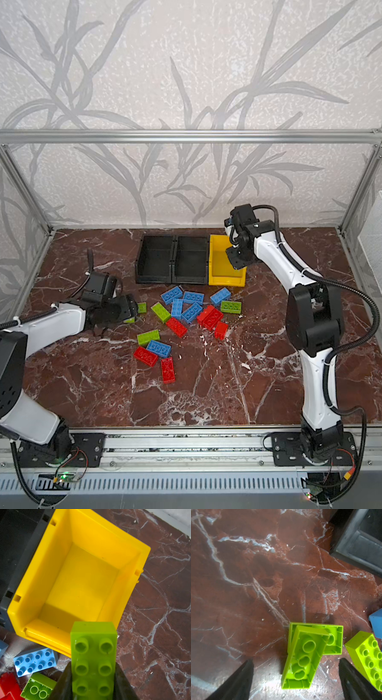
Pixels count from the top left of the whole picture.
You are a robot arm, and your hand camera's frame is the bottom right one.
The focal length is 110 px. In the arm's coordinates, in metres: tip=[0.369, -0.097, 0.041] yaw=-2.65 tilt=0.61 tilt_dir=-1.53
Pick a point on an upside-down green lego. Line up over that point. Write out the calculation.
Upside-down green lego: at (301, 657)
Where the gripper would land: (293, 659)
Gap right in the picture ≈ 0.007 m
Gap up in the picture ≈ 0.003 m
Picture right, in the arm's axes = (cos(yaw), sin(yaw)) = (cos(-2.65), sin(-2.65)) = (-0.882, -0.472)
Picture up, in the arm's axes = (-sin(yaw), cos(yaw)) = (0.472, -0.882)
Move = gap right · picture right + gap up · picture up = 0.007 · (-0.882, -0.472) + 0.003 · (0.472, -0.882) = (-0.005, -0.006) m
Goal = tip + move = (0.369, -0.097) + (-0.005, -0.006) = (0.364, -0.103) m
Distance to move = √((-0.005)² + (-0.006)²) = 0.008 m
Lined up to begin with (within 0.02 m)? 0.008 < 0.02, so yes
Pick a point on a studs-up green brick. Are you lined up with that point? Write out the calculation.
Studs-up green brick: at (370, 661)
Where the gripper would land: (293, 659)
Gap right in the picture ≈ 0.094 m
Gap up in the picture ≈ -0.011 m
Picture right, in the arm's axes = (cos(yaw), sin(yaw)) = (cos(-2.65), sin(-2.65)) = (-0.882, -0.472)
Picture up, in the arm's axes = (-sin(yaw), cos(yaw)) = (0.472, -0.882)
Move = gap right · picture right + gap up · picture up = 0.094 · (-0.882, -0.472) + (-0.011) · (0.472, -0.882) = (-0.088, -0.035) m
Goal = tip + move = (0.369, -0.097) + (-0.088, -0.035) = (0.281, -0.132) m
Distance to move = √((-0.088)² + (-0.035)²) = 0.095 m
Lined up (within 0.02 m)? 0.095 ≥ 0.02, so no
